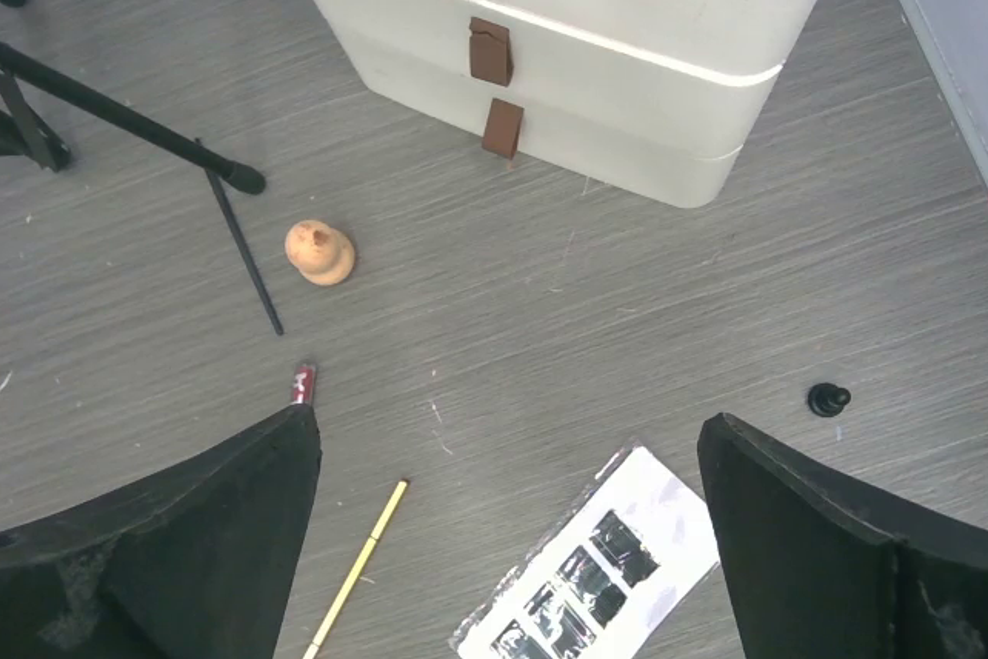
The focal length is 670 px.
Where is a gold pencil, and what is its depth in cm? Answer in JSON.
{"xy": [390, 508], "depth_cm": 41.9}
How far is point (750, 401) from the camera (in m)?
0.413
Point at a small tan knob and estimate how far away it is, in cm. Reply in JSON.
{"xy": [317, 245], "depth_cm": 40.6}
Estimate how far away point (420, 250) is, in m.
0.449
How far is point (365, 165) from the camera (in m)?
0.463
